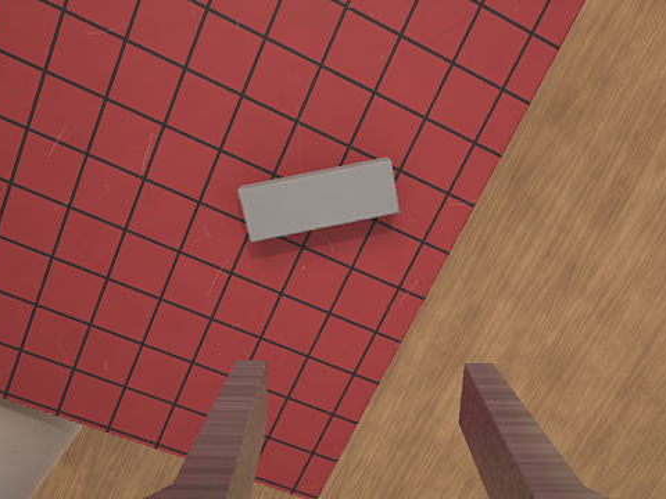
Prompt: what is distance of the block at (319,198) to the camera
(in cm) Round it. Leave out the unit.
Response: 27

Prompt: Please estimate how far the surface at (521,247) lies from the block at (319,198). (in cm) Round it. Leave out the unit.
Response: 82

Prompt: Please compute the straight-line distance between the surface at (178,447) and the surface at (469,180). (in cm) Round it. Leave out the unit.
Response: 25

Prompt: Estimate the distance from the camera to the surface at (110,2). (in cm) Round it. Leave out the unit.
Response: 25

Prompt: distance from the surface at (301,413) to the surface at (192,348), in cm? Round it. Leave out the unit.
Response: 8

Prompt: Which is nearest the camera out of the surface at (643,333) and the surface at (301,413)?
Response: surface at (301,413)

